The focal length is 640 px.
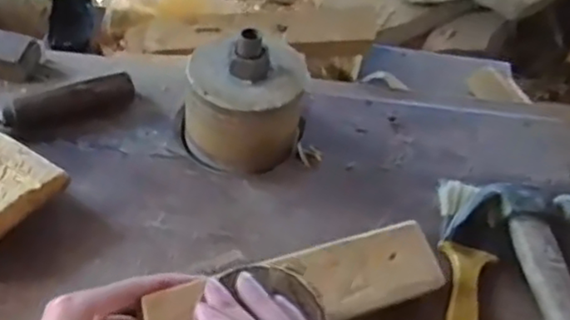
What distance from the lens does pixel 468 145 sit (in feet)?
2.034

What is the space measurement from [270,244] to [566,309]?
214 mm

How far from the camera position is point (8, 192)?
0.471m

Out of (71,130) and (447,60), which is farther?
(447,60)

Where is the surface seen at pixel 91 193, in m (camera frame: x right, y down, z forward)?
(-0.166, 0.028, 0.534)

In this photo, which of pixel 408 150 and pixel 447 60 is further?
pixel 447 60

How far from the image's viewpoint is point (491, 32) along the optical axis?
175.3cm

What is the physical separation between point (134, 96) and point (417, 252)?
29.7 centimetres

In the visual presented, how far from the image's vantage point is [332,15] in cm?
78.5

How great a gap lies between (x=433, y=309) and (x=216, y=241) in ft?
0.566

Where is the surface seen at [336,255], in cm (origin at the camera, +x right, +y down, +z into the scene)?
(3.5, 6.8, 46.2)

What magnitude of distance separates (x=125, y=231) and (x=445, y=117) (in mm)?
324

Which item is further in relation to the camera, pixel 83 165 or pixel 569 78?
pixel 569 78

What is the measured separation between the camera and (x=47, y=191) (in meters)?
0.486

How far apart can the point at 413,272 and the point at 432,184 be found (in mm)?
129

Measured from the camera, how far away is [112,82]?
59.0 centimetres

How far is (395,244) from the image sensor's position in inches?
18.81

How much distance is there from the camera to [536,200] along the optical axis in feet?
1.771

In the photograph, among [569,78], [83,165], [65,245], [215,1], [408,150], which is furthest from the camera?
[569,78]

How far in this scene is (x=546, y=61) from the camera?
1999 mm

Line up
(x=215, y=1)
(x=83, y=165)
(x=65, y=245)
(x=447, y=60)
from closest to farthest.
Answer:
(x=65, y=245), (x=83, y=165), (x=215, y=1), (x=447, y=60)

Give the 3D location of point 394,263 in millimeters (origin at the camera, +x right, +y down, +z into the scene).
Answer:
(75, 74, 471)

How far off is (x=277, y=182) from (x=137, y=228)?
5.17 inches
